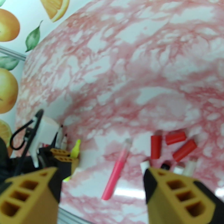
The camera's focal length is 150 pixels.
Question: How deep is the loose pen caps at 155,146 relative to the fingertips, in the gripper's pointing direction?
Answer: ~9.7 cm

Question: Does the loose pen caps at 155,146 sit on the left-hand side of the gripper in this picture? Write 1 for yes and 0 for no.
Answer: 0

